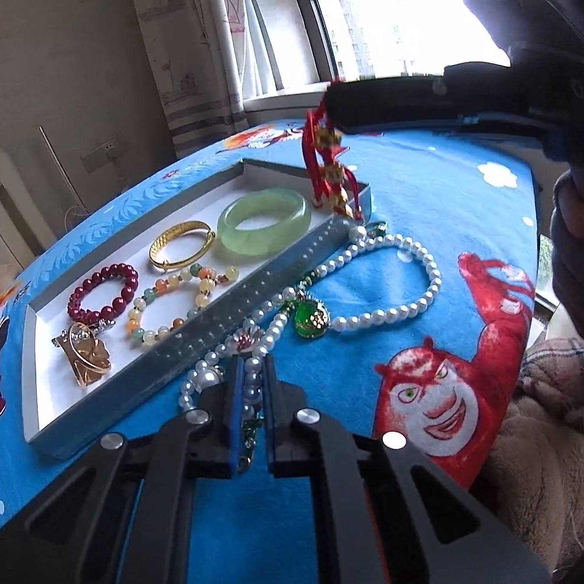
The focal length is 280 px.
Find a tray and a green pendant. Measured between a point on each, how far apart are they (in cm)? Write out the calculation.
Tray: pixel (65, 416), depth ≈ 11.3 cm
Green pendant: pixel (312, 319), depth ≈ 15.1 cm
Gap in the image plane ≈ 14.3 cm
Depth gap = 15.1 − 11.3 = 3.8 cm
Straight-line distance = √(gap in the image plane² + depth gap²) = √(14.3² + 3.8²) = 14.8 cm
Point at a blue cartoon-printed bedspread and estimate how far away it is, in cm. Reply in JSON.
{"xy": [459, 197], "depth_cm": 20.2}
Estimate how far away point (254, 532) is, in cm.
8.6
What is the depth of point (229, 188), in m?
0.30
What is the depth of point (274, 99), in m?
0.60
